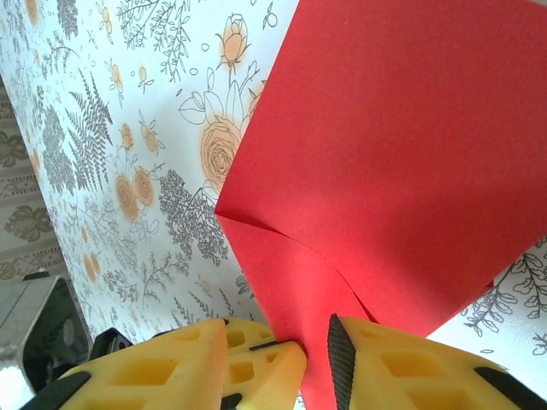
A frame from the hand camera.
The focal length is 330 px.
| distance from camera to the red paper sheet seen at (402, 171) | 10.3cm |
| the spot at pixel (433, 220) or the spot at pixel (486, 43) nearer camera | The spot at pixel (486, 43) |
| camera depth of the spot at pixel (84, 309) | 53.2cm |
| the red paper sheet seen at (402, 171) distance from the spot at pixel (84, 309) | 58.1cm |
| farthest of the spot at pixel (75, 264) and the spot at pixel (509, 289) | The spot at pixel (75, 264) |
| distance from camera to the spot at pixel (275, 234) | 14.4cm |
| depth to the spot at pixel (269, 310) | 15.5cm |
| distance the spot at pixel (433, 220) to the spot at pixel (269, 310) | 8.7cm |
